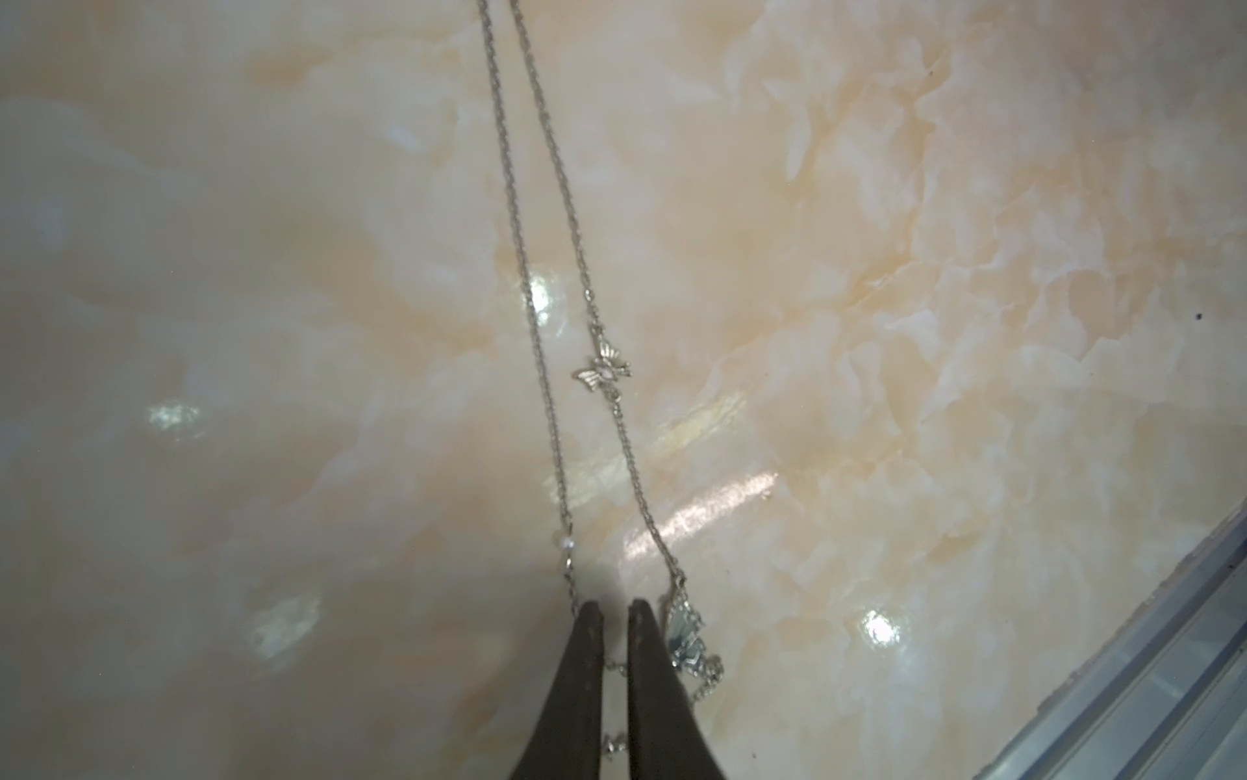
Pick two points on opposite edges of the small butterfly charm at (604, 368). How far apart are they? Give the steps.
True size ≈ 1.1 cm
Opposite edges: (588, 389), (618, 352)
Size in pixels = sqrt((618 - 588)^2 + (389 - 352)^2) = 48 px
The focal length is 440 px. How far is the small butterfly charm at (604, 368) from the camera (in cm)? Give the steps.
Depth = focal length * true size / size in pixels = 440 * 1.1 / 48 = 10.1 cm
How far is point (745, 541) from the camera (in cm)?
11.3
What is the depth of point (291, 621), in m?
0.082
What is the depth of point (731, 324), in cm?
11.4
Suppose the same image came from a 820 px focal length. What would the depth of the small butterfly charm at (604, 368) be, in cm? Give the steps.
Depth = focal length * true size / size in pixels = 820 * 1.1 / 48 = 18.8 cm
